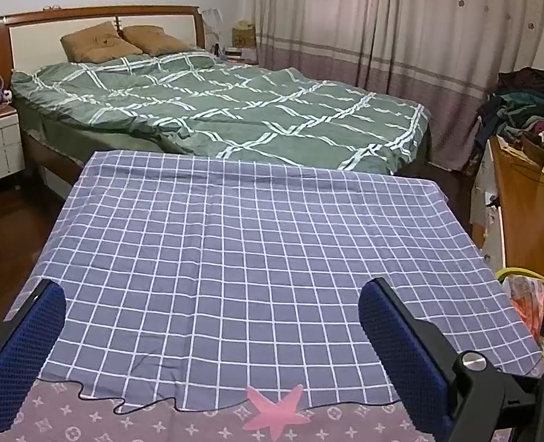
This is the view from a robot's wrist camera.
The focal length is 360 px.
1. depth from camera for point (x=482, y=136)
2.14 meters
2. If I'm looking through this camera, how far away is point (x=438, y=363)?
0.07 meters
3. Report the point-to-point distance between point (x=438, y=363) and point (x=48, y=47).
2.54 meters
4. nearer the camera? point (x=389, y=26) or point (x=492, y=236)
point (x=492, y=236)
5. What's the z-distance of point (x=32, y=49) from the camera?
1.71 meters
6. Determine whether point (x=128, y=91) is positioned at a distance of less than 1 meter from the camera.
no
